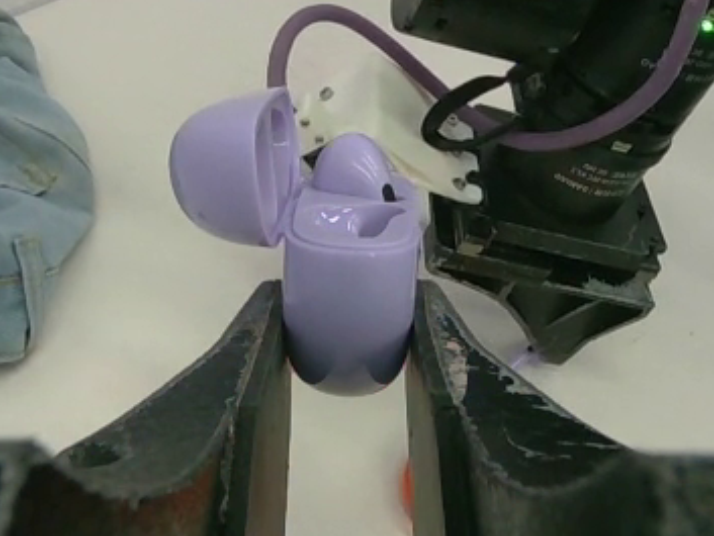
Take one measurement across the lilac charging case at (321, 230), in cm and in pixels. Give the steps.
True size ≈ 4.6 cm
Edges: (230, 100), (406, 352)
Size in the image = √((406 − 230)² + (352 − 100)²) = 307 px
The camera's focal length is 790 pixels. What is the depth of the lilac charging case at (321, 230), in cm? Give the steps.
Depth = focal length × true size / size in the image = 790 × 4.6 / 307 = 11.8 cm
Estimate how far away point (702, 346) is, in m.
0.419
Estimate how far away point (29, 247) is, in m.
0.381
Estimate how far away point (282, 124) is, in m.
0.139
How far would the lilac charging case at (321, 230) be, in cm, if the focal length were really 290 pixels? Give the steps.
Depth = focal length × true size / size in the image = 290 × 4.6 / 307 = 4.3 cm
